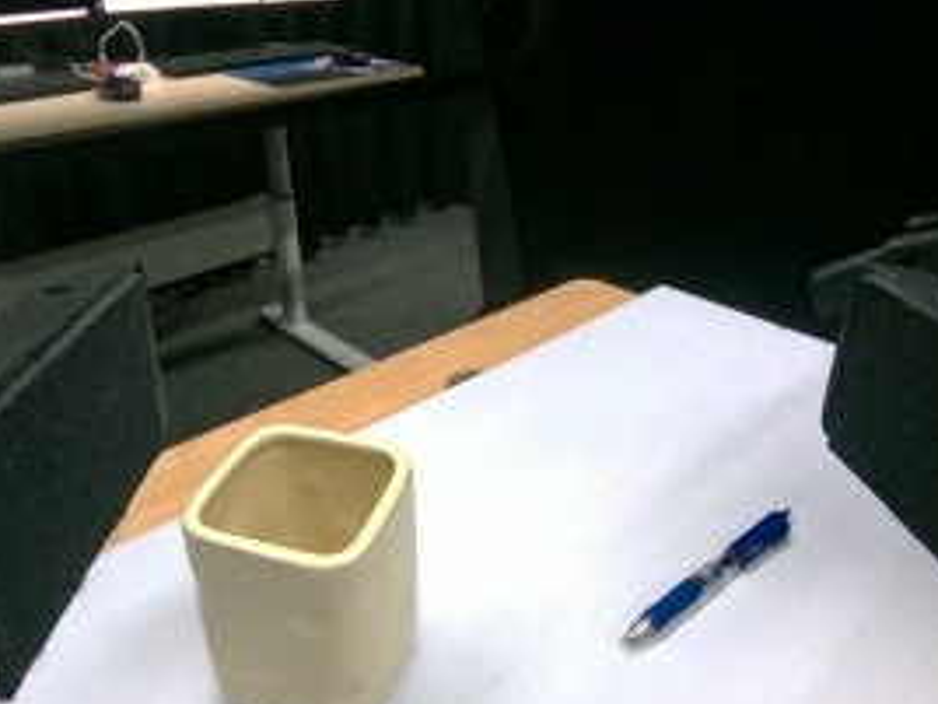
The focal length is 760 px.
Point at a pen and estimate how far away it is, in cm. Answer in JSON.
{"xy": [764, 541], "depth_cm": 42.6}
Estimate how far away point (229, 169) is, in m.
2.241
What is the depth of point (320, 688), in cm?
31.4
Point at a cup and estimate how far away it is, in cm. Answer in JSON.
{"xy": [299, 520], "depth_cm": 37.9}
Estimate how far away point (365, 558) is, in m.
0.292
